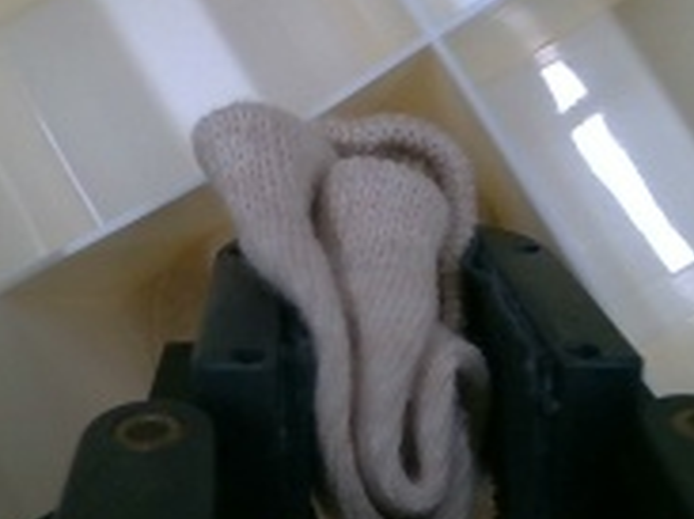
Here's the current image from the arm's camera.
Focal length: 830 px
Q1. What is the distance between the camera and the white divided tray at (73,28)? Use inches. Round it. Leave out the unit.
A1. 6

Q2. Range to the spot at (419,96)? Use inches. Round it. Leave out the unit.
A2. 4

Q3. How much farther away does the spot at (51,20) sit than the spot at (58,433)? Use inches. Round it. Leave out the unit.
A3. 2

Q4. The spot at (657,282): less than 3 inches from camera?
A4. No.

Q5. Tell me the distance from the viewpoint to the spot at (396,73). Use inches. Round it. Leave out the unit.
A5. 4

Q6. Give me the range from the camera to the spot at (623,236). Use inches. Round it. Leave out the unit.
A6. 6

